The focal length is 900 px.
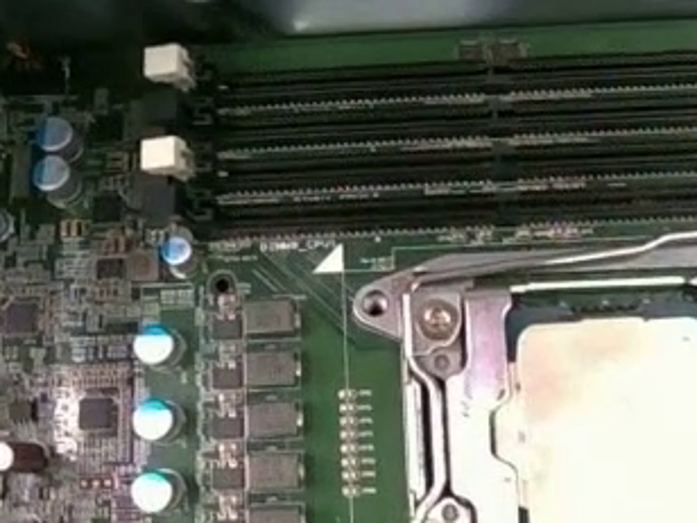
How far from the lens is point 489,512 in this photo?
0.564 ft

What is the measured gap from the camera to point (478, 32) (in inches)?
8.08

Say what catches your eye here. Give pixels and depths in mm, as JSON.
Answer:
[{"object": "metal-framed socket", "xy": [431, 415], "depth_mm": 180}, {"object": "green motherboard", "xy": [306, 304], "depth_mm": 191}]

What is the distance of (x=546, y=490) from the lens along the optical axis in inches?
6.77

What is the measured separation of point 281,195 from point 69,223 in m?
0.05

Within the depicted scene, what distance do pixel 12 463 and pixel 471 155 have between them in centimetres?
11.3

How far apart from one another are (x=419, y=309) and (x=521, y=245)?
27 mm

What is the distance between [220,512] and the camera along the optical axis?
0.18 metres

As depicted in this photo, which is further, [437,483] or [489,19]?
[489,19]

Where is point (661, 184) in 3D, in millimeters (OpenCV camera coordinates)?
(68, -17, 192)

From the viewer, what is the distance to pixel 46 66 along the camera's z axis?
8.19 inches

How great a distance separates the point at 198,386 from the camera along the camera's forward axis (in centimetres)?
18.8

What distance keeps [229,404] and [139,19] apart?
0.284 feet

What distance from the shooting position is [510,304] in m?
0.18

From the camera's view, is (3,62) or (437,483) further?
(3,62)

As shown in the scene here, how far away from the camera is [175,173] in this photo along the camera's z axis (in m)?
0.19

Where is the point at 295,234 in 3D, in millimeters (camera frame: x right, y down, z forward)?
(-11, -6, 194)
